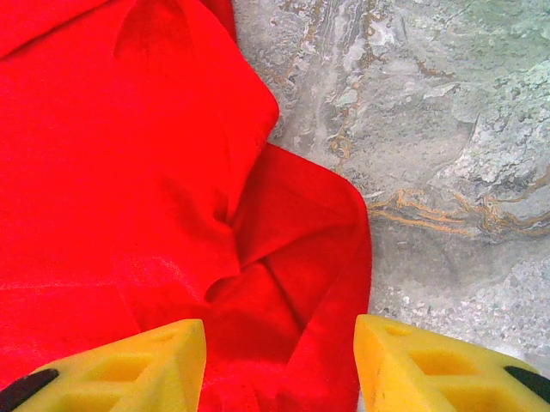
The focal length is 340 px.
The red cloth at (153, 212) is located 11 cm from the end effector's fingertips.
